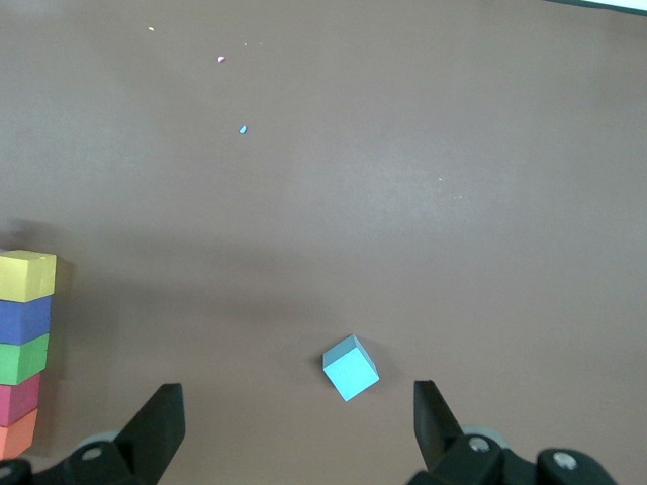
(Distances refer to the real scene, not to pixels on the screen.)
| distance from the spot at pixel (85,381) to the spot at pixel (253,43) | 23 inches |
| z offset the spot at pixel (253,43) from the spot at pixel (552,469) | 19 inches |
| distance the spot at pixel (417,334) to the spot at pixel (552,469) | 21 inches |
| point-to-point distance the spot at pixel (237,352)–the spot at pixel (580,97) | 25 inches |
